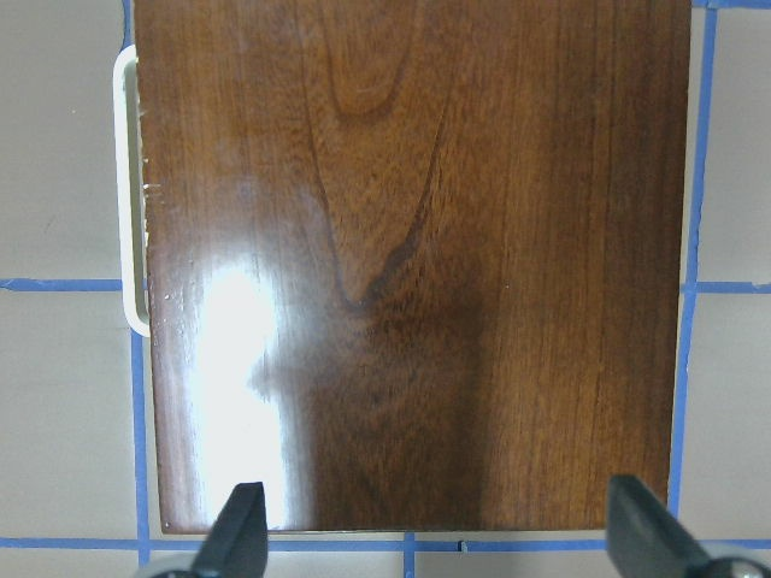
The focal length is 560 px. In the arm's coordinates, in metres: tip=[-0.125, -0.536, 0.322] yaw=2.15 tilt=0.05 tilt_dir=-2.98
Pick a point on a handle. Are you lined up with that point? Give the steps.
Handle: at (124, 71)
Going straight down, the gripper lands at: (410, 391)
Error right in the image ≈ -0.154 m
Error up in the image ≈ 0.172 m
Image right, in the arm's axes = (cos(yaw), sin(yaw)) = (cos(2.15), sin(2.15)) = (-0.547, 0.837)
Image up, in the arm's axes = (-sin(yaw), cos(yaw)) = (-0.837, -0.547)
Move = error right × image right + error up × image up = -0.154 × (-0.547, 0.837) + 0.172 × (-0.837, -0.547) = (-0.060, -0.223) m
Goal = tip + move = (-0.125, -0.536) + (-0.060, -0.223) = (-0.185, -0.759) m
Distance to move = √((-0.060)² + (-0.223)²) = 0.231 m
Lined up (within 0.02 m)? 0.231 ≥ 0.02, so no
